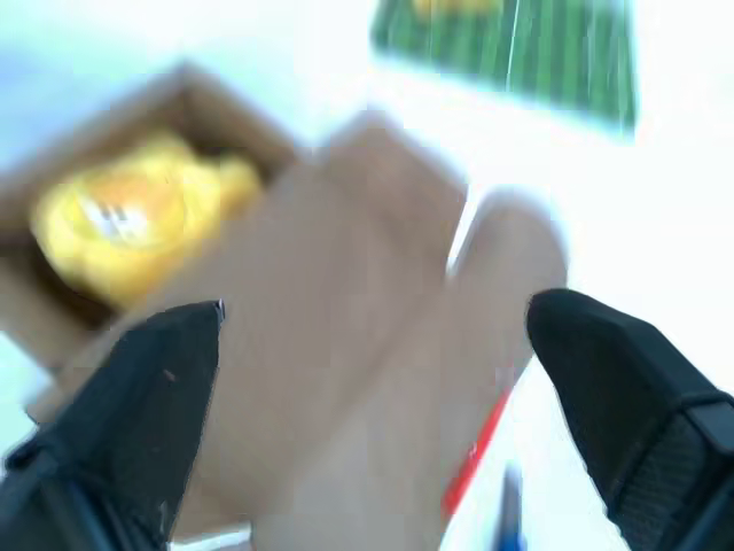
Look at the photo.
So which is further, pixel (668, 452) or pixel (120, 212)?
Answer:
Pixel (120, 212).
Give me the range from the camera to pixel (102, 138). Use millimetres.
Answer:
About 218 mm.
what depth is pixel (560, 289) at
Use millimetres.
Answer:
About 97 mm.
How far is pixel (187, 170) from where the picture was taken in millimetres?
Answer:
About 211 mm.
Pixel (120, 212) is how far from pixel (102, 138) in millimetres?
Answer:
About 52 mm.
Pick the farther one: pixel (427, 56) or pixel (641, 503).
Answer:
Pixel (427, 56).
